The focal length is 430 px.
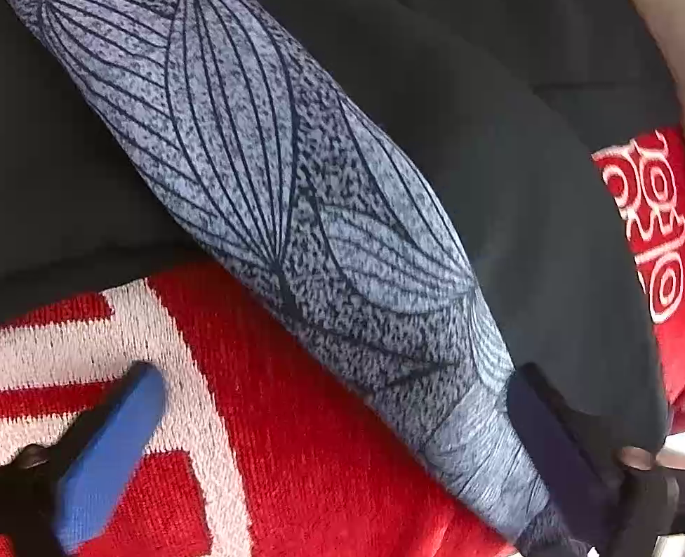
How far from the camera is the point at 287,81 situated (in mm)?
95

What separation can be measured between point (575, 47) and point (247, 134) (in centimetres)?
18.7

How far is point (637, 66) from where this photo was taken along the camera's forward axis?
0.721ft

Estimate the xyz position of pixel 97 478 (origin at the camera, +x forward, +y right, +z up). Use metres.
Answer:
(0.080, -0.055, -0.047)

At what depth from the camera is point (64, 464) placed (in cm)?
7.5

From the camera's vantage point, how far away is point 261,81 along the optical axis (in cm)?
9.3

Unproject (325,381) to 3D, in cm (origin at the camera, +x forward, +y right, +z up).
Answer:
(12.7, -0.5, -3.1)

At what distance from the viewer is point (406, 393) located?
0.390ft

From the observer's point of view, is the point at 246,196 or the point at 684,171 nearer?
the point at 246,196

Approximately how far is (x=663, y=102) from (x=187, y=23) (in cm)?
33.2

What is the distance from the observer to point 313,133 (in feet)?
0.324

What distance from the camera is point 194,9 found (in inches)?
3.34

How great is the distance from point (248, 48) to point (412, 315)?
0.259 feet

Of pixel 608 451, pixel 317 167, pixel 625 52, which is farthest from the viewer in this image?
pixel 625 52

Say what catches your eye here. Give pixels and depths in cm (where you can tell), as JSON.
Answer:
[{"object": "bare red blanket", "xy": [317, 501]}, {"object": "waistband", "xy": [247, 136], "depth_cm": 9.6}]

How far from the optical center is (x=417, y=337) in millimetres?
114

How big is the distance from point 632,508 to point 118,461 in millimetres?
111

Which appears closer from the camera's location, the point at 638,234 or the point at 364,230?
the point at 364,230
